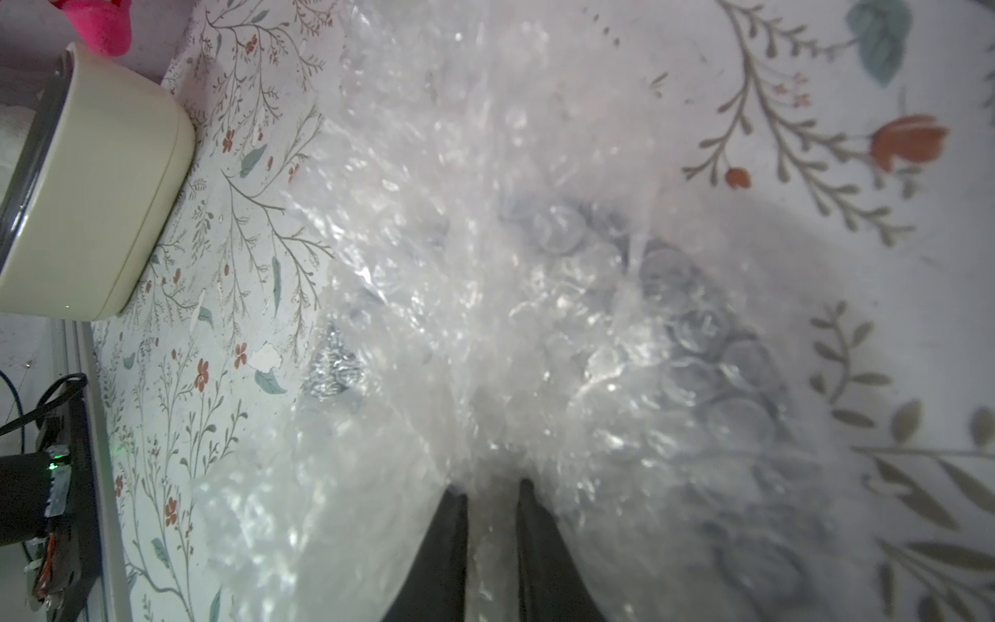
To reach the dark plate at (700, 333), the hand has to go right.
Judging by the wrist camera, the tool tip reaches alignment with the dark plate at (700, 333) by moving up.
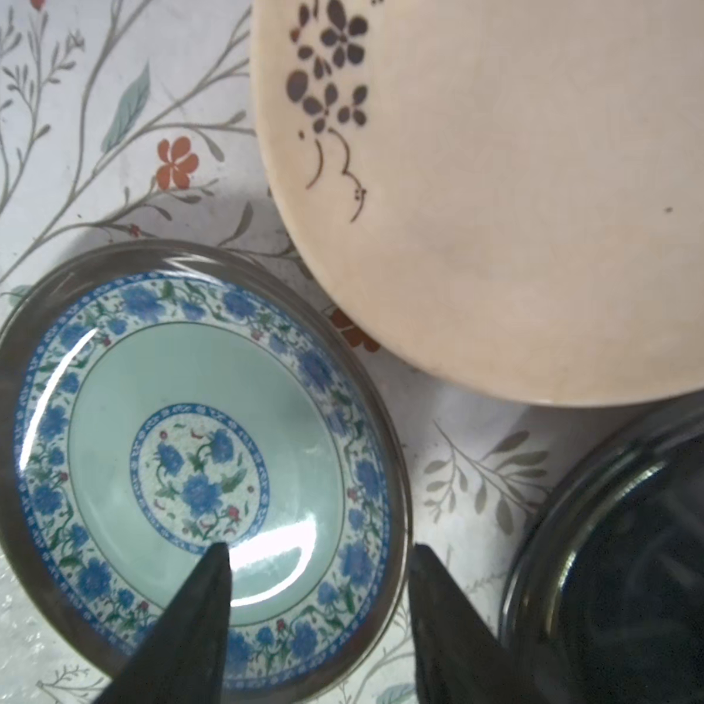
To reach the cream plate at (554, 212), the hand has to go right.
Judging by the wrist camera, the tool tip reaches alignment with the cream plate at (554, 212) by moving up.
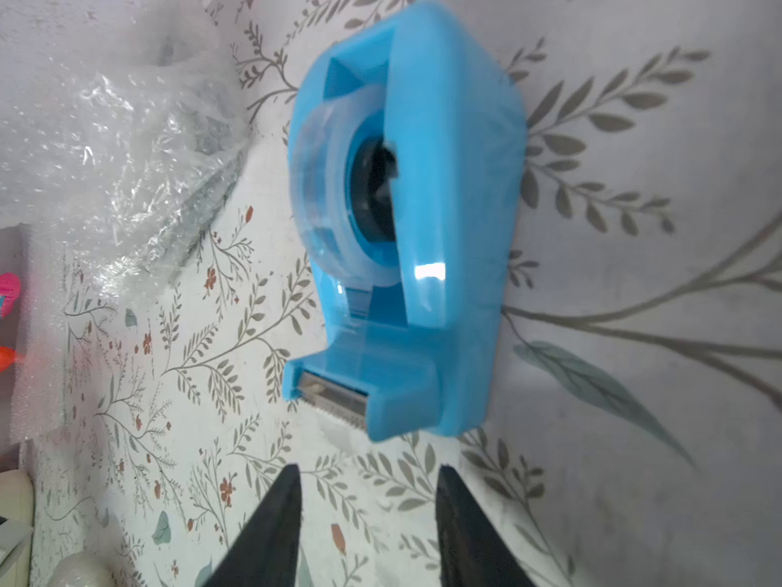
Judging by the wrist camera, the tool tip reaches alignment with the blue tape dispenser by moving up.
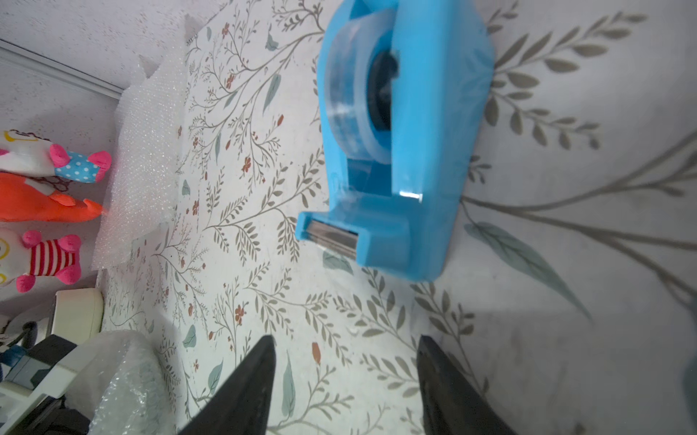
Judging by the wrist camera, the tool tip reaches alignment with the blue tape dispenser at (407, 150) by moving up.
